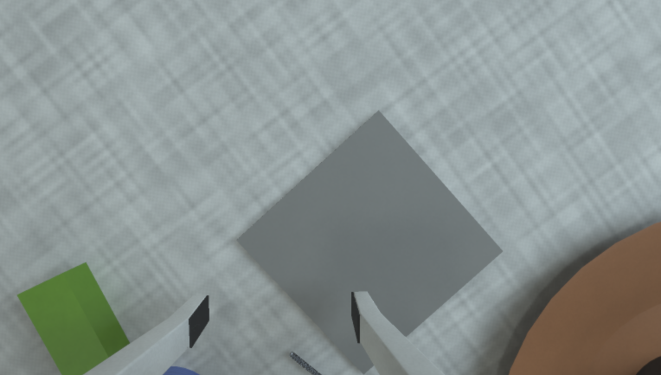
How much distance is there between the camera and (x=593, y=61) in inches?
7.34

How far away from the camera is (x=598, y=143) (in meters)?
0.190

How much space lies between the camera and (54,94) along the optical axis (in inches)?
7.08

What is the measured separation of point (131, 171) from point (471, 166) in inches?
6.51

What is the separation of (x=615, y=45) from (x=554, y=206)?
8.3 cm

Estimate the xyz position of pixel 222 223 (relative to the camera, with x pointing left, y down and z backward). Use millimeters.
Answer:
(53, 17, -188)

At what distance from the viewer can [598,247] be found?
0.639 feet

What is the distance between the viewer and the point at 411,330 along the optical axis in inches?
7.57

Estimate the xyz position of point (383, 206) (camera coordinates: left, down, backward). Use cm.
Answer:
(-2.6, 0.9, -18.6)

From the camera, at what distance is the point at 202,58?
0.592 ft

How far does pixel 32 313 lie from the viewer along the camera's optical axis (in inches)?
6.73

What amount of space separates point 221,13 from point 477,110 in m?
0.131

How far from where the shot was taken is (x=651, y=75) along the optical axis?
0.617 feet

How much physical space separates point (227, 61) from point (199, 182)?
60 mm
